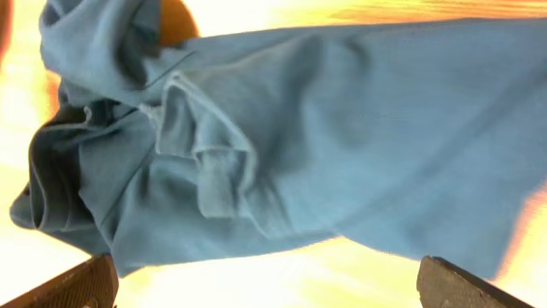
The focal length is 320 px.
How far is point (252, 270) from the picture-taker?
276mm

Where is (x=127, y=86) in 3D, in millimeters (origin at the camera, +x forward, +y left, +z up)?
(234, 109, 50)

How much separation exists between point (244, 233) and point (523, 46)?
0.718 ft

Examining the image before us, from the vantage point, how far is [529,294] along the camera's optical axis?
200mm

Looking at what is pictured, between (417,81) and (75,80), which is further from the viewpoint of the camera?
(75,80)

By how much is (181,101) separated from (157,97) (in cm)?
4.1

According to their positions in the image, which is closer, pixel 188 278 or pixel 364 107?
pixel 364 107

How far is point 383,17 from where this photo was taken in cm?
21.2

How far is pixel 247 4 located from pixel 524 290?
11.00 inches

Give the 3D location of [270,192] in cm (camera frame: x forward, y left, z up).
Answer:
(22.0, 0.2, -2.7)

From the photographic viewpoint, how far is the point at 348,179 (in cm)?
20.5

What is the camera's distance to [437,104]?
187 mm

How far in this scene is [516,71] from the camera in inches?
6.91

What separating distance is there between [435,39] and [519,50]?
4.4cm

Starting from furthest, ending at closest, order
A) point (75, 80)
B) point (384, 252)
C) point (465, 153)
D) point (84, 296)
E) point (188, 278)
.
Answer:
point (188, 278) → point (75, 80) → point (384, 252) → point (465, 153) → point (84, 296)

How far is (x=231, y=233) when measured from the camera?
25.4 cm

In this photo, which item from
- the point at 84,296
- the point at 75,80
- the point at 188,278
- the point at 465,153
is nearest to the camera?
the point at 84,296

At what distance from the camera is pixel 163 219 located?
25.9 centimetres

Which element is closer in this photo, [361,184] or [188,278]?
[361,184]

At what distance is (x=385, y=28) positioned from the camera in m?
0.198

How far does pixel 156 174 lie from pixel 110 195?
1.67 inches

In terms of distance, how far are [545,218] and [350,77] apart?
14.8 centimetres

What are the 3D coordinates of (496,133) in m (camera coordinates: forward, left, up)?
(0.184, -0.132, 0.012)
